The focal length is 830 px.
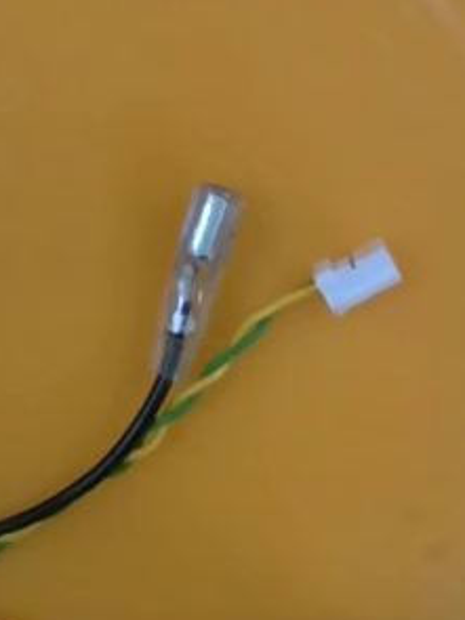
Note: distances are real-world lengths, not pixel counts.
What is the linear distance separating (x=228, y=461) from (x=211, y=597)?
0.062ft

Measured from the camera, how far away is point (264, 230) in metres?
0.095

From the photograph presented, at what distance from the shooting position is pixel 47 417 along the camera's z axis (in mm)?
99

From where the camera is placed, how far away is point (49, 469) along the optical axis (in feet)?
0.328

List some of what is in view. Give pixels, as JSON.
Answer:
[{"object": "black cable", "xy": [26, 515]}, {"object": "yellow-green twisted cable", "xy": [224, 358]}]

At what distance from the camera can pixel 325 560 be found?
10.4 centimetres

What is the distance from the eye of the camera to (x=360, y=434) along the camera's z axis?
10.1 cm

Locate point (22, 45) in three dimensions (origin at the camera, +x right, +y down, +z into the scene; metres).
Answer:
(-0.023, -0.029, 0.090)

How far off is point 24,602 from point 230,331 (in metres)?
0.044

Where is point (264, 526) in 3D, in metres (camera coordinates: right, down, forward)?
(0.004, 0.027, 0.103)

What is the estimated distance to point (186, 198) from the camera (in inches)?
3.71

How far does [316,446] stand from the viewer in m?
0.101

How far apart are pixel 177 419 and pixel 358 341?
23mm

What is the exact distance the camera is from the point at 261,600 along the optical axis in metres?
0.105

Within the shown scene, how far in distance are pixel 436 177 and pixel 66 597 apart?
2.69 inches
